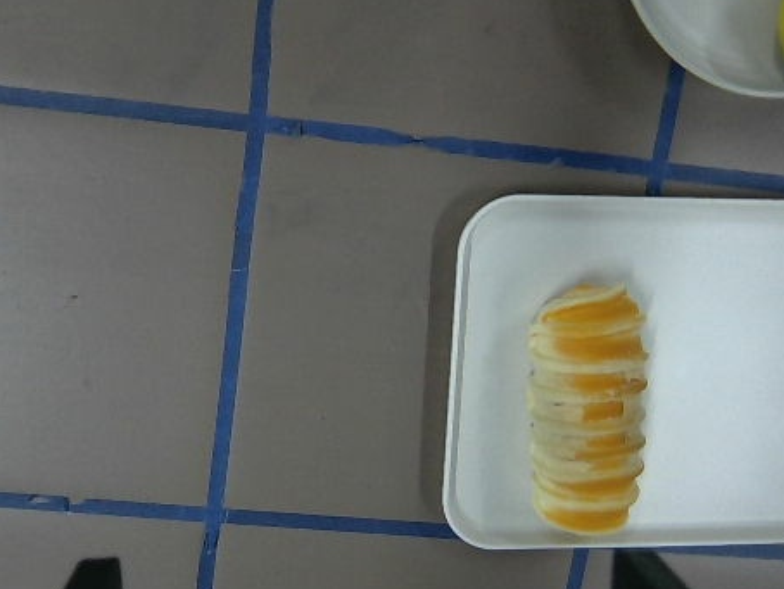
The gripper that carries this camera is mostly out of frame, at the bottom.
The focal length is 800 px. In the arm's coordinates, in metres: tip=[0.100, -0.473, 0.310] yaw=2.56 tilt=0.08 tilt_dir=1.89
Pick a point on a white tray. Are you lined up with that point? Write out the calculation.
White tray: pixel (741, 282)
Spot straight below the gripper: (290, 304)
Offset right in the image ≈ 0.278 m
Offset up in the image ≈ 0.005 m
Image right, in the arm's axes = (cos(yaw), sin(yaw)) = (cos(2.56), sin(2.56)) = (-0.836, 0.549)
Image up, in the arm's axes = (-sin(yaw), cos(yaw)) = (-0.549, -0.836)
Move = offset right × image right + offset up × image up = 0.278 × (-0.836, 0.549) + 0.005 × (-0.549, -0.836) = (-0.235, 0.148) m
Goal = tip + move = (0.100, -0.473) + (-0.235, 0.148) = (-0.135, -0.325) m
Length of the move = √((-0.235)² + 0.148²) = 0.278 m
Lined up (within 0.02 m)? 0.278 ≥ 0.02, so no
